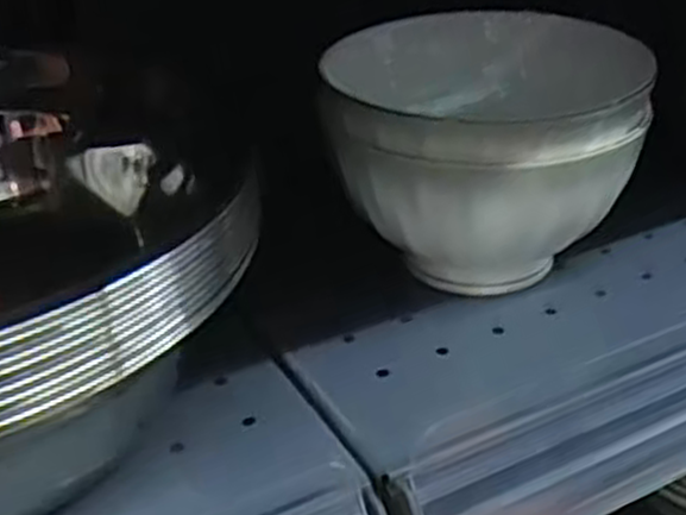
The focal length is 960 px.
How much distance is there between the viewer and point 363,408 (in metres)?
0.321

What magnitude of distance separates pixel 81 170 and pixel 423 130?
4.52 inches

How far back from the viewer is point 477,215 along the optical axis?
32.8 centimetres

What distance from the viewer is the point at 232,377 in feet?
1.112

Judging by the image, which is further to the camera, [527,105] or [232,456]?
[527,105]

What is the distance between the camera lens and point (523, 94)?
1.295 ft

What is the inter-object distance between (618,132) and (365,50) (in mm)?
103

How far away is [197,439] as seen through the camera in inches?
12.25

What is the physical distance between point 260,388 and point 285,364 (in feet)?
0.047

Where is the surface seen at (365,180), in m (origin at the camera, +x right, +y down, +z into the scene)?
(0.008, -0.028, 0.346)

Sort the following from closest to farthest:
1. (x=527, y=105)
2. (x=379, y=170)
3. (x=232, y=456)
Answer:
(x=232, y=456) < (x=379, y=170) < (x=527, y=105)

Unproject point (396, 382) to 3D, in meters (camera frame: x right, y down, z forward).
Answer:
(0.019, 0.043, 0.332)

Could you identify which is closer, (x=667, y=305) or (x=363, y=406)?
(x=363, y=406)

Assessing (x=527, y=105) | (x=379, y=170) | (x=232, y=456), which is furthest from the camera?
(x=527, y=105)

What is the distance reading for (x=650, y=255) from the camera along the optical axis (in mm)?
399

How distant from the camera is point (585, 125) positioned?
1.050 ft

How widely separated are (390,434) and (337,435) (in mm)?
18

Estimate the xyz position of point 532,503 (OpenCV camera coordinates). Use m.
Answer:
(0.066, 0.086, 0.331)

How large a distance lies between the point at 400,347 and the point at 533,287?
0.066 m

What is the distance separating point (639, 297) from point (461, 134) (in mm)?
109

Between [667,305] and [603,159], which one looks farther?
[667,305]

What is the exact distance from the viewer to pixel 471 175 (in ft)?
1.039

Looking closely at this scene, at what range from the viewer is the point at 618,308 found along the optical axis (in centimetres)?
36.4
